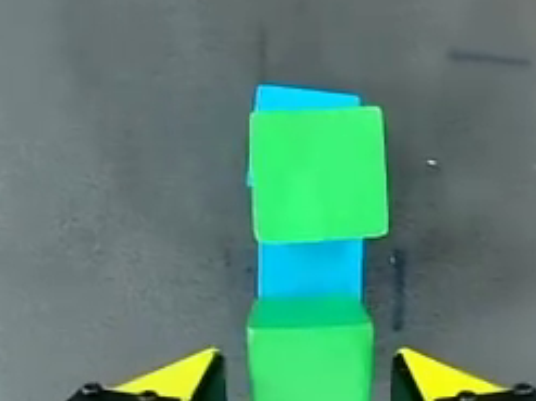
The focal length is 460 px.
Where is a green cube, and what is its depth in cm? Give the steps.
Position in the image: (317, 157)
Edge pixels: (253, 178), (385, 172)
Size in the image = √((385 − 253)² + (178 − 172)²) = 132 px
Real size ≈ 2.9 cm
Distance from the camera = focal length × real size / size in the image = 460 × 2.9 / 132 = 10.1 cm
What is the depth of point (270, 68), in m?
0.158
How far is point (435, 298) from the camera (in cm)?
16.3
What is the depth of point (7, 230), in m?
0.152
